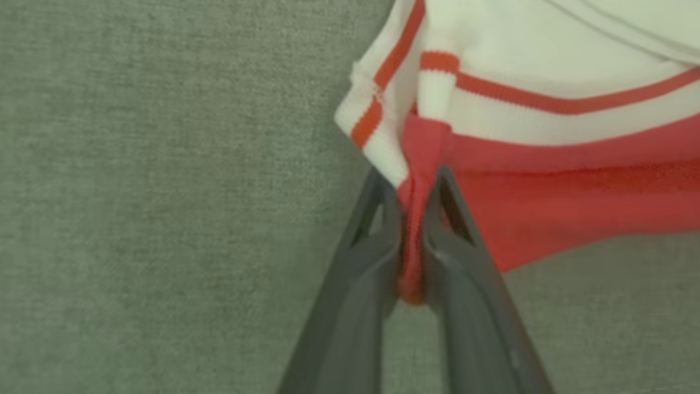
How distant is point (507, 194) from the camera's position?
117 millimetres

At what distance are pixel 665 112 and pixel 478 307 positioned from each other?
9.4cm

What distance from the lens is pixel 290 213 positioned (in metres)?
0.108

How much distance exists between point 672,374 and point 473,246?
0.322ft

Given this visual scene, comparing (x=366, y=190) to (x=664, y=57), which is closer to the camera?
(x=366, y=190)

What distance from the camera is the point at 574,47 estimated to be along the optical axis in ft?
0.386

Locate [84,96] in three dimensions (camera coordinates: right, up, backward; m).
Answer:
(-0.056, 0.022, -0.103)

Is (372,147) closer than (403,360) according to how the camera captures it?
Yes

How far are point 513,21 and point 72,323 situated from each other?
0.123 m

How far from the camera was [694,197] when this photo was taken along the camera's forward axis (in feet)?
0.415

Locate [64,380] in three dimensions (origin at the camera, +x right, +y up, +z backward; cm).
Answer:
(-6.0, -3.8, -10.5)

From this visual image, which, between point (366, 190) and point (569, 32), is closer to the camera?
point (366, 190)

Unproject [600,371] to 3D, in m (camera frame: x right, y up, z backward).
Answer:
(0.069, -0.048, -0.127)

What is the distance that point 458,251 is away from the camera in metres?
0.078

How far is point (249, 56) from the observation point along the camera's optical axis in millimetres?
107

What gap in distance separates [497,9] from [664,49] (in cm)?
5.2

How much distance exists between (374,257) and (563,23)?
0.087m

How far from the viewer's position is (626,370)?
0.128m

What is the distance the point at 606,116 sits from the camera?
0.386 ft

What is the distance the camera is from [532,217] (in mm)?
117

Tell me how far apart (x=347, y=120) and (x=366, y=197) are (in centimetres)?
1.9
